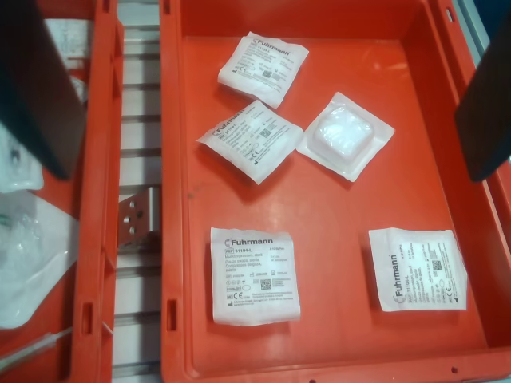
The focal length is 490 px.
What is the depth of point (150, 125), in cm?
49.1
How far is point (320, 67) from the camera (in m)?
0.546
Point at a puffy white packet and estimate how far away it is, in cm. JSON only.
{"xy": [419, 267], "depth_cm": 42.3}
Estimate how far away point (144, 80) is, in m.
0.514
